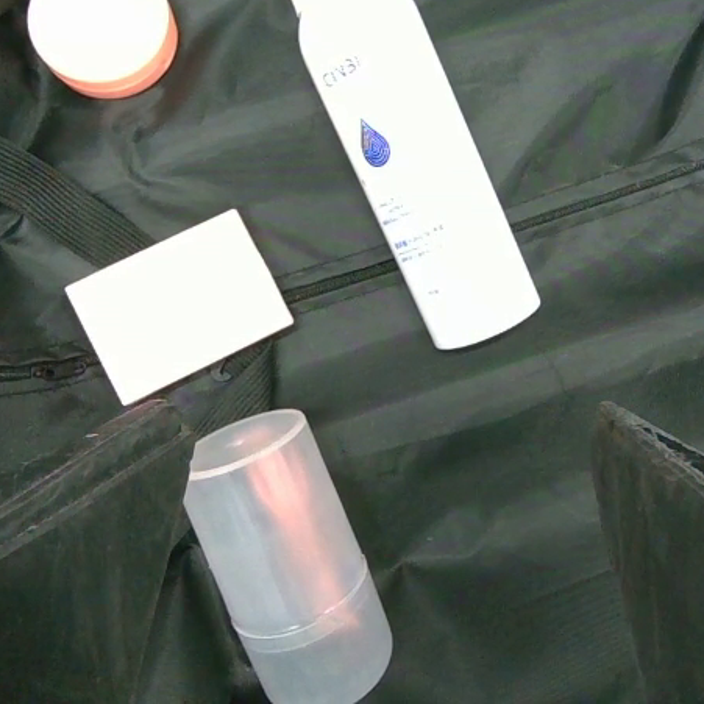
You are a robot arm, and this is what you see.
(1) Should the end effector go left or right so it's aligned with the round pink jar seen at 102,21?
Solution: left
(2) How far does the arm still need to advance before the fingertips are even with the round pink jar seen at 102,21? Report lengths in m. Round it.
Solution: roughly 0.18 m
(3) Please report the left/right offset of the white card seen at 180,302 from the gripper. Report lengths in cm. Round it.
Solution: 9 cm to the left
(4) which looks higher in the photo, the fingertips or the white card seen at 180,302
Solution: the white card seen at 180,302
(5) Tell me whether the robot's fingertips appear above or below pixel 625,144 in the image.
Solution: below
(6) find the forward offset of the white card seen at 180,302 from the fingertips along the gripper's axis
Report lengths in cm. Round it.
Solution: roughly 10 cm
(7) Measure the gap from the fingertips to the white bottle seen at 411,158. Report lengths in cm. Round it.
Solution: roughly 12 cm
